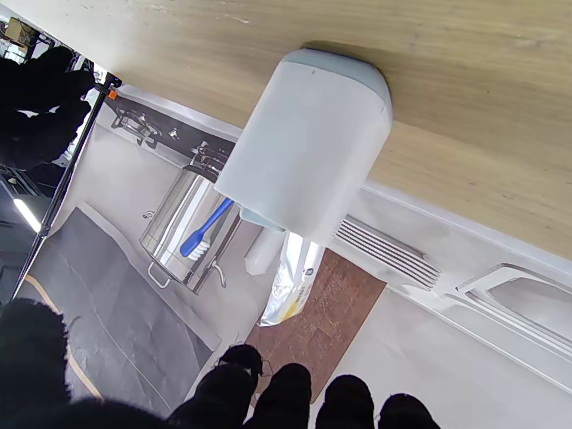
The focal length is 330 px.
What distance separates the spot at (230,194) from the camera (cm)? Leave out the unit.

22.3

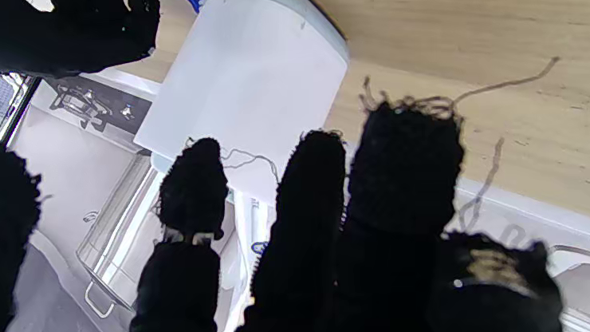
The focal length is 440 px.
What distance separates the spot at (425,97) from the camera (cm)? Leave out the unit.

31.8

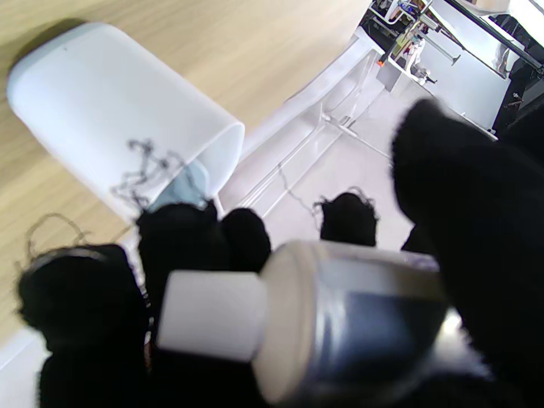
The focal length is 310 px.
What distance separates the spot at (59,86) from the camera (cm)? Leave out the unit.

16.7

